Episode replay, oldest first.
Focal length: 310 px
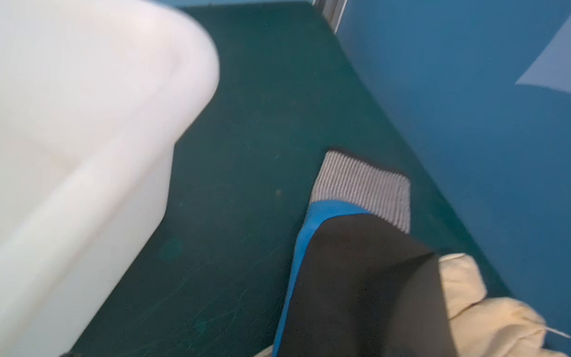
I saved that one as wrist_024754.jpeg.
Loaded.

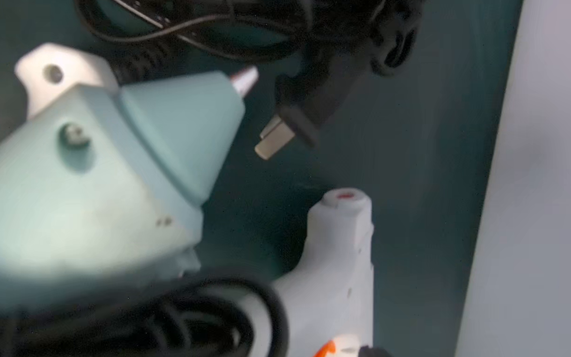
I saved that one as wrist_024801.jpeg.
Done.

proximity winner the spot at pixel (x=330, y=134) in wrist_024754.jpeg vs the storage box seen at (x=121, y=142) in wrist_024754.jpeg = the storage box seen at (x=121, y=142) in wrist_024754.jpeg
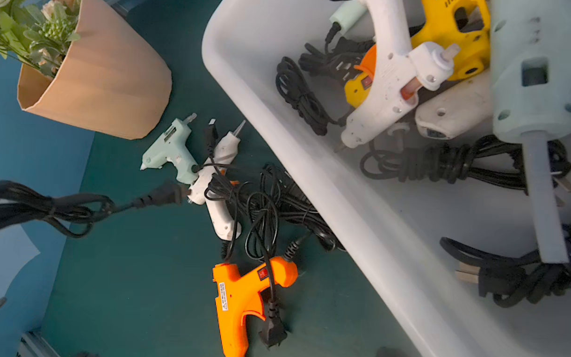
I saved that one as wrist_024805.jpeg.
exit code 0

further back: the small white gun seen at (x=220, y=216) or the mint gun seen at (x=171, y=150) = the mint gun
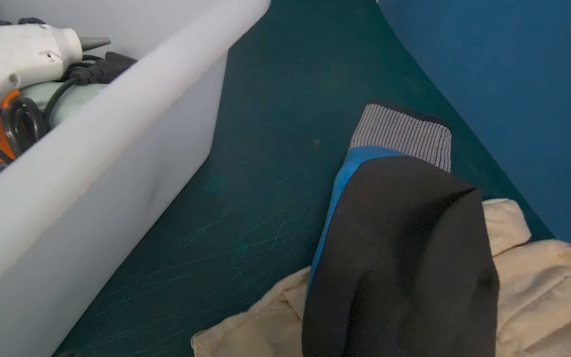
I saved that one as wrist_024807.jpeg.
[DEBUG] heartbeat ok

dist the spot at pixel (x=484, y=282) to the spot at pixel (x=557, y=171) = 14.7 cm
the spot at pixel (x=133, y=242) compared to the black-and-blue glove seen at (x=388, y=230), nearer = the spot at pixel (x=133, y=242)
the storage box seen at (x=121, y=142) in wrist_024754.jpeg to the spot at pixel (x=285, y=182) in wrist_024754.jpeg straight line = 17.7 cm
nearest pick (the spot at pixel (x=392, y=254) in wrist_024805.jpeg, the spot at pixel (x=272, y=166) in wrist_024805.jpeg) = the spot at pixel (x=392, y=254) in wrist_024805.jpeg
